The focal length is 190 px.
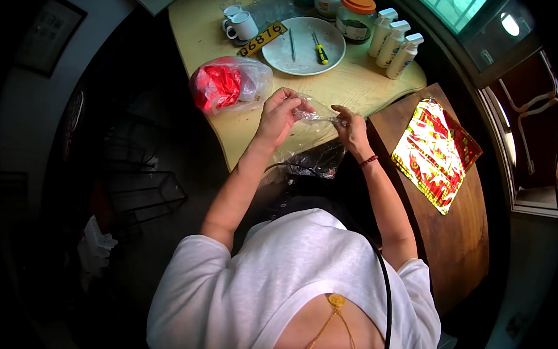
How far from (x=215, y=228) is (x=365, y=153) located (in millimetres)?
332

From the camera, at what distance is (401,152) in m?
0.452

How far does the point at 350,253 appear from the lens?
236 mm

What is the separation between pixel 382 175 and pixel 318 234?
19.3cm

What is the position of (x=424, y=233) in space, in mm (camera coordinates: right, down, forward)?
(442, 179, 430)

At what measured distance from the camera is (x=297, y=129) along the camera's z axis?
23.99 inches

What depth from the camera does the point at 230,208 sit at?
346 mm

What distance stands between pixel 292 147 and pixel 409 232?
407 millimetres

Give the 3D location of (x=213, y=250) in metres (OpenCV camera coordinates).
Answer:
(-0.098, 0.113, 0.257)

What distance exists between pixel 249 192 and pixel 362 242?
8.74 inches

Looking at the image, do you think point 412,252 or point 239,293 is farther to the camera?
point 412,252

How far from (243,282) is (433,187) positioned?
1.843 feet

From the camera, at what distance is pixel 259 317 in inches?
5.80

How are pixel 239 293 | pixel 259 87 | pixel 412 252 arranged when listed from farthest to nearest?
pixel 259 87, pixel 412 252, pixel 239 293

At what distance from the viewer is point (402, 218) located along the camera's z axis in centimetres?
31.8

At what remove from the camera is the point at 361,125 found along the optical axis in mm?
366

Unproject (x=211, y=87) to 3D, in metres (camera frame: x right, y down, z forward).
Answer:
(-0.164, -0.213, 0.410)

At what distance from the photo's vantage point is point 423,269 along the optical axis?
219mm

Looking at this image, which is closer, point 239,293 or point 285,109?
point 239,293

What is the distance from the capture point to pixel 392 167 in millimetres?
469

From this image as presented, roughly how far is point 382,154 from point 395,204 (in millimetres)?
207

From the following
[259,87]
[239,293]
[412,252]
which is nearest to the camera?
[239,293]
